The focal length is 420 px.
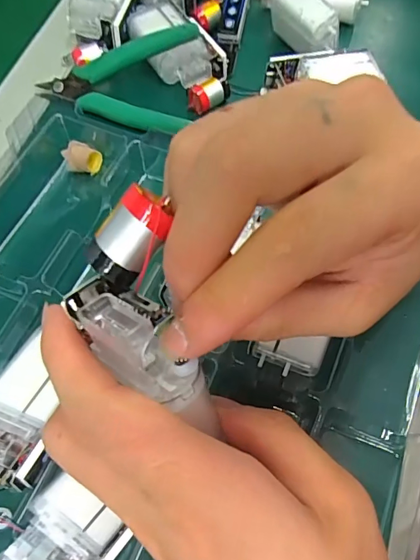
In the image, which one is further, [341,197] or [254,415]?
[254,415]

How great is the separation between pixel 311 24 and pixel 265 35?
5.9 cm

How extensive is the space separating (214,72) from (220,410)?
0.907 ft

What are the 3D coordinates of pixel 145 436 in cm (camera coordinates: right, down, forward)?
(-1.7, 4.3, 10.7)

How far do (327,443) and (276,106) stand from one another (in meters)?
0.17

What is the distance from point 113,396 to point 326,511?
0.226 ft

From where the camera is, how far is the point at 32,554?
0.15 m

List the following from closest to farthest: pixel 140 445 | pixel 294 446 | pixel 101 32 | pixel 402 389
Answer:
pixel 140 445, pixel 294 446, pixel 402 389, pixel 101 32

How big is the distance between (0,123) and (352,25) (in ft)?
0.94

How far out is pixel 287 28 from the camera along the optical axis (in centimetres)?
36.7

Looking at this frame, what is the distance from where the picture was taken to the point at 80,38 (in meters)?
0.37

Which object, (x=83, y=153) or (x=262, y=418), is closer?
(x=262, y=418)

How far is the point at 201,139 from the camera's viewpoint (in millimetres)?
123

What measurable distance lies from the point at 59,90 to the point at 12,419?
0.844 feet

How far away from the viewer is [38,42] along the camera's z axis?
0.37 metres

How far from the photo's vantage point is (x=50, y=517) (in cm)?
16.3

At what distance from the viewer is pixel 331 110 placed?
0.394ft

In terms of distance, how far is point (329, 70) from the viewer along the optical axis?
34.0 centimetres

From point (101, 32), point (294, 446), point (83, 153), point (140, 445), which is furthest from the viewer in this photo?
point (101, 32)

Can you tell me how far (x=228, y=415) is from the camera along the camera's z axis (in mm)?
143

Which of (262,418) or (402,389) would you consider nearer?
(262,418)

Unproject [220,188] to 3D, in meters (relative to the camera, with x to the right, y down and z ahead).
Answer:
(0.003, -0.020, 0.111)

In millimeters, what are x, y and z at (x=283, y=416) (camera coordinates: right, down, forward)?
(26, 49, 140)
